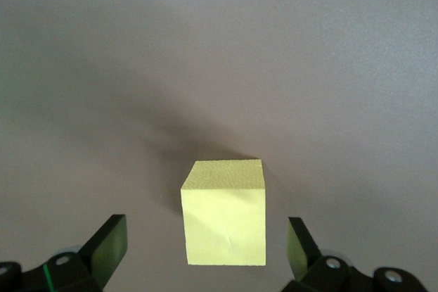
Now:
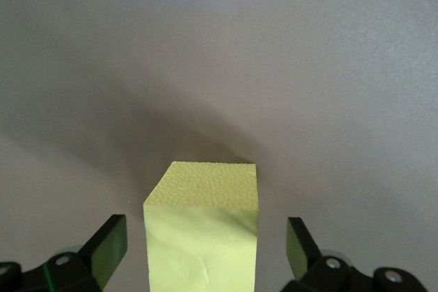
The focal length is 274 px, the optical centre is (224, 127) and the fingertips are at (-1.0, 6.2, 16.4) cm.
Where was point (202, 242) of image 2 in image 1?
[224, 216]
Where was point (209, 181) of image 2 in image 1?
[226, 172]
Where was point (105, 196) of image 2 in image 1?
[140, 193]
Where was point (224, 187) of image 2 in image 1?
[238, 176]
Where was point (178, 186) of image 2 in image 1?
[203, 177]
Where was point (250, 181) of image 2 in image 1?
[257, 170]
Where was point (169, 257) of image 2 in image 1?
[201, 229]
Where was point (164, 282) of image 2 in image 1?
[197, 249]
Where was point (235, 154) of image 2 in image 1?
[244, 154]
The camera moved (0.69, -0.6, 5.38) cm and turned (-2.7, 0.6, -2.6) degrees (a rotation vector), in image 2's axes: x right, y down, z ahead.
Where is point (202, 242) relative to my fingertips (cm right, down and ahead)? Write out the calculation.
Match in image 1: (224, 216)
Lens distortion: small
With the camera's turn undone = (224, 216) rotated by (2.7, -0.6, 2.6) degrees = (217, 202)
Disparity in y = 202 - 242 = -40 px
Pixels from centre = 202 - 127 = 75 px
Depth = (focal length * move down - pixels from centre * move ahead) / disparity = (274 * (-0.6) - 75 * 5.38) / (-40) = (-164.4 - 403.5) / (-40) = -567.9 / (-40) = 14.2 cm
Right of the camera = (x - centre x) * depth / focal length = (202 - 224) * 14.2 / 274 = -1.1 cm
Down from the camera = (y - centre y) * depth / focal length = (242 - 127) * 14.2 / 274 = 6.0 cm
From the fingertips = (right, down, depth) - fingertips = (-1.1, 6.0, 14.2) - (-1.0, 6.2, 16.4) = (-0.1, -0.2, -2.2) cm
Would the fingertips close on that exact spot? yes
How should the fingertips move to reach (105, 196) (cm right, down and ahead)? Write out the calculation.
Match in image 1: (140, 193)
Lens distortion: small
With the camera's turn undone = (140, 193) rotated by (2.7, -0.6, 2.6) degrees = (135, 176)
Disparity in x = 135 - 105 = 30 px
Pixels from centre = 135 - 224 = -89 px
Depth = (focal length * move right - pixels from centre * move ahead) / disparity = (274 * 0.69 - (-89) * 5.38) / 30 = (189.06 - (-478.82)) / 30 = 667.88 / 30 = 22.3 cm
Right of the camera = (x - centre x) * depth / focal length = (105 - 224) * 22.3 / 274 = -9.7 cm
Down from the camera = (y - centre y) * depth / focal length = (196 - 127) * 22.3 / 274 = 5.6 cm
From the fingertips = (right, down, depth) - fingertips = (-9.7, 5.6, 22.3) - (-1.0, 6.2, 16.4) = (-8.7, -0.6, 5.9) cm
Would the fingertips close on that exact spot? no
